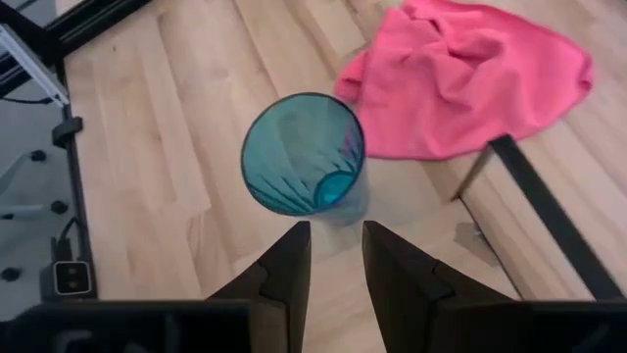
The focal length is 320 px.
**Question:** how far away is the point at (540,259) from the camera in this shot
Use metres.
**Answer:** 0.299

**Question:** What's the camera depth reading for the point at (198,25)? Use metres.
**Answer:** 0.508

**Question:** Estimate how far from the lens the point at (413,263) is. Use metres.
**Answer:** 0.074

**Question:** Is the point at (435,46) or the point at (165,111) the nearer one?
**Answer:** point at (435,46)

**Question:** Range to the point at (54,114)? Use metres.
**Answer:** 0.547

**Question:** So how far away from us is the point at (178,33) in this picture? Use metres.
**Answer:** 0.515

